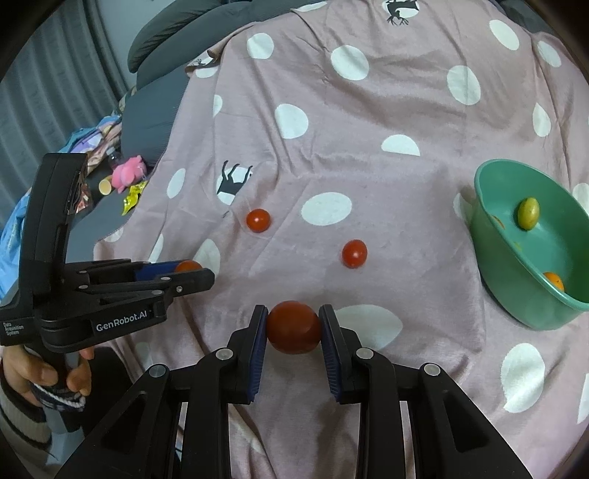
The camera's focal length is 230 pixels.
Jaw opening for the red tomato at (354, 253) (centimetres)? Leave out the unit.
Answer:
2.5
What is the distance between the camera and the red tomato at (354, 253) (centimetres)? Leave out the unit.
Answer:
21.1
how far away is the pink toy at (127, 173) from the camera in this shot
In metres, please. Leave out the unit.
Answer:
0.562
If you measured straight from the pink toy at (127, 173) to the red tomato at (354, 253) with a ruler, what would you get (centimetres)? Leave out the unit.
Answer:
73.9
